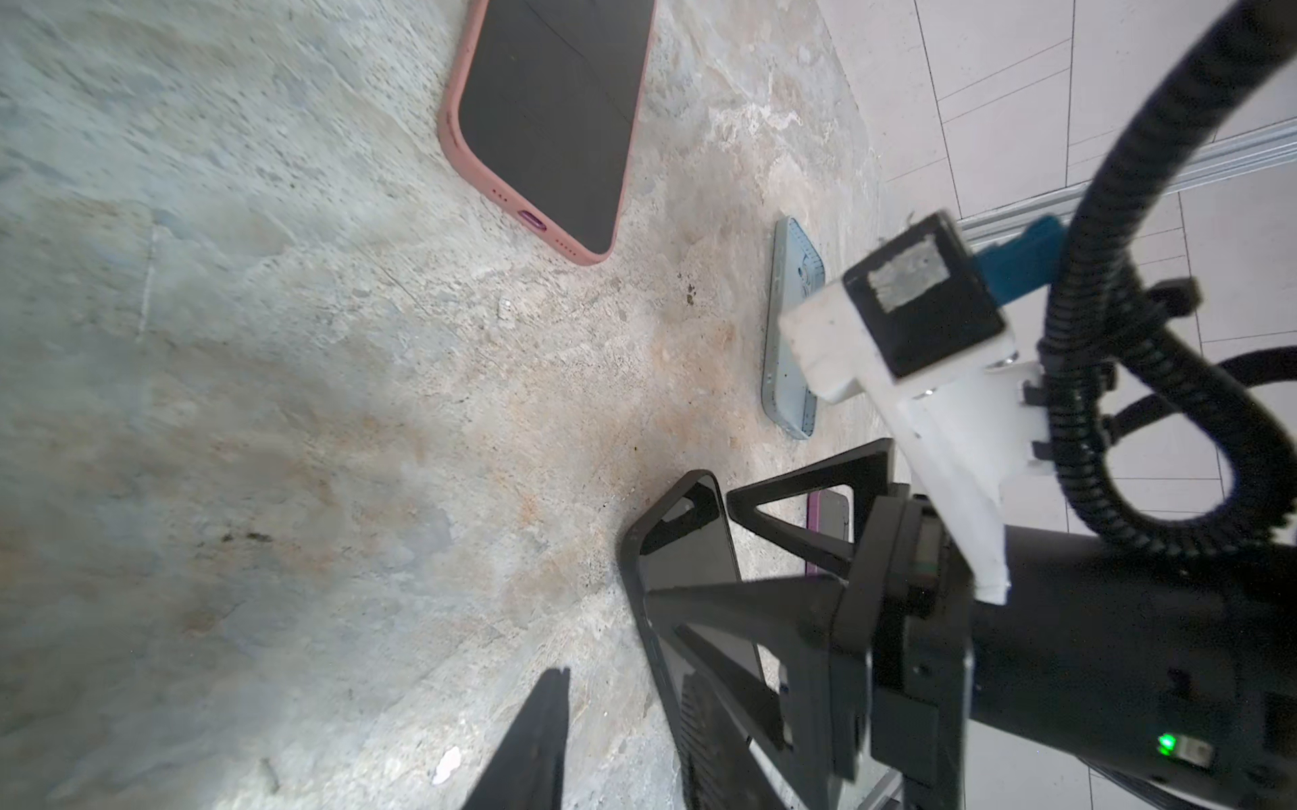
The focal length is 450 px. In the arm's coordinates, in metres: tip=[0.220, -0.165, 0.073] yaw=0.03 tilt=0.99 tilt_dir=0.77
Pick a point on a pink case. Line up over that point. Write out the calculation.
Pink case: at (552, 120)
Spot straight below the gripper: (452, 632)
Error right in the picture ≈ 0.021 m
Error up in the picture ≈ 0.167 m
Picture right, in the arm's axes = (cos(yaw), sin(yaw)) = (cos(0.03), sin(0.03)) = (1.000, 0.030)
Picture up, in the arm's axes = (-sin(yaw), cos(yaw)) = (-0.030, 1.000)
Move = error right * picture right + error up * picture up = 0.021 * (1.000, 0.030) + 0.167 * (-0.030, 1.000) = (0.016, 0.168) m
New position = tip + move = (0.220, -0.165) + (0.016, 0.168) = (0.236, 0.003) m
Length of the move = sqrt(0.016^2 + 0.168^2) = 0.169 m
Lined up before the move (within 0.02 m)? 0.169 >= 0.02, so no
